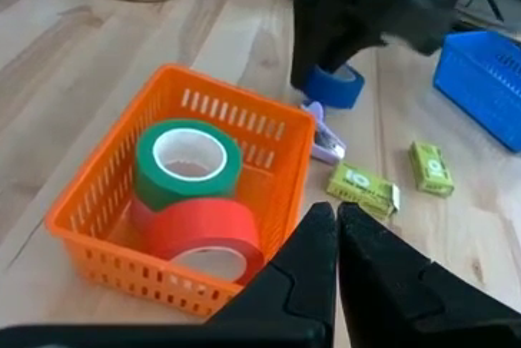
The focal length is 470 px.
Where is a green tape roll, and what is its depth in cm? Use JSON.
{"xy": [186, 153], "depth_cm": 27.6}
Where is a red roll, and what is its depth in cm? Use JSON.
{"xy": [203, 235], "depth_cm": 22.1}
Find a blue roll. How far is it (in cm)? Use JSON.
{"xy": [334, 88], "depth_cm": 40.3}
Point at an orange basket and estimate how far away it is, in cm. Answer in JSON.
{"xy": [269, 128], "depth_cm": 33.2}
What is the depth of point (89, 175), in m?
0.24
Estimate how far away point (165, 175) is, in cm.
25.2
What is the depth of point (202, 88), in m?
0.32
